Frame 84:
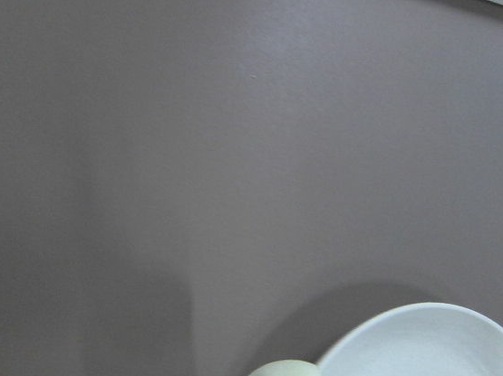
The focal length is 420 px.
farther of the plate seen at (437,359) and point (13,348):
the plate seen at (437,359)
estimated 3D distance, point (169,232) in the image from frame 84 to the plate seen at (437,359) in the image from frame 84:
18.1 cm
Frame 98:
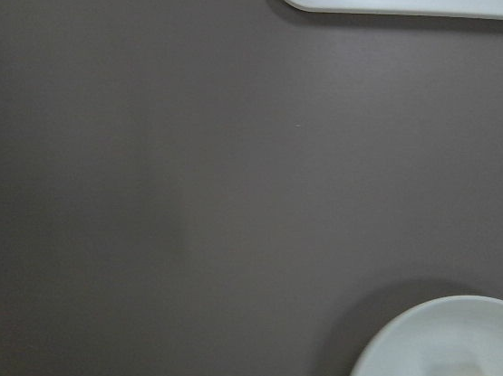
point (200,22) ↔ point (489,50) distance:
25.2 cm
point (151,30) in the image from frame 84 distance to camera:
24.6 cm
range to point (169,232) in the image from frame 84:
22.7 cm
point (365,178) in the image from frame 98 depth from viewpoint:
33.3 cm
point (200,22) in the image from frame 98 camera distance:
34.9 cm
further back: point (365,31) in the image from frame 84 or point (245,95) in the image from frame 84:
point (365,31) in the image from frame 84
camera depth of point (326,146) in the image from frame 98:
33.6 cm
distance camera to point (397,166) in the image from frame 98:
33.7 cm
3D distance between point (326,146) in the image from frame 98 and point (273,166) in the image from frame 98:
4.6 cm
